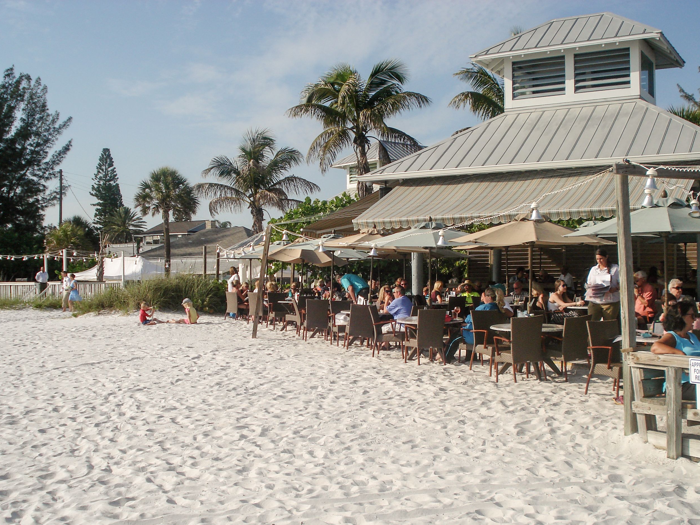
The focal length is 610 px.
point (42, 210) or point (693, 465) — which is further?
point (42, 210)

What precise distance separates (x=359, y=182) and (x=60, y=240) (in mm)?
25846

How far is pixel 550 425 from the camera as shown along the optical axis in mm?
5449

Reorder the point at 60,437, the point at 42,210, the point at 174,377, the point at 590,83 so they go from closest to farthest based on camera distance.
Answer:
the point at 60,437, the point at 174,377, the point at 590,83, the point at 42,210

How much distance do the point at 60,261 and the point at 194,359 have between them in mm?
26142

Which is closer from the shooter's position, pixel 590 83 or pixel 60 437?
pixel 60 437

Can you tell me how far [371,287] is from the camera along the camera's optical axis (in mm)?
13468

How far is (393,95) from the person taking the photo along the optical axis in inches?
798

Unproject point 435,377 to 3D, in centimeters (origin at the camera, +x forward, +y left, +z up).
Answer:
(761, -107, -143)

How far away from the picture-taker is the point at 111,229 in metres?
65.7

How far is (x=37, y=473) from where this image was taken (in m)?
4.35

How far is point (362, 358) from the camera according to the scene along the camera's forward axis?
9.20m

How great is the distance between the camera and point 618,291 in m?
7.94

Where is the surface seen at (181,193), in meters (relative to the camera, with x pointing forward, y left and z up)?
(42.19, 11.75, 4.83)

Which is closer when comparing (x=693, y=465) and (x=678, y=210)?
(x=693, y=465)

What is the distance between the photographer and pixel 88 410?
6.12 metres

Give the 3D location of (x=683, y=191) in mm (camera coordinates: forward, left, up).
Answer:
(10387, -5645, 1210)

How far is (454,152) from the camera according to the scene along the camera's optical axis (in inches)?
540

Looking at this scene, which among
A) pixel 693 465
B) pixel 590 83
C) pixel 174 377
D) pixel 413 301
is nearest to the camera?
pixel 693 465

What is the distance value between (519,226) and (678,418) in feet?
16.0

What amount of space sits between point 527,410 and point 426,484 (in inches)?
87.1

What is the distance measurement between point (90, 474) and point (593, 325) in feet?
16.6

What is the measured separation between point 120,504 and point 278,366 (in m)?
4.73
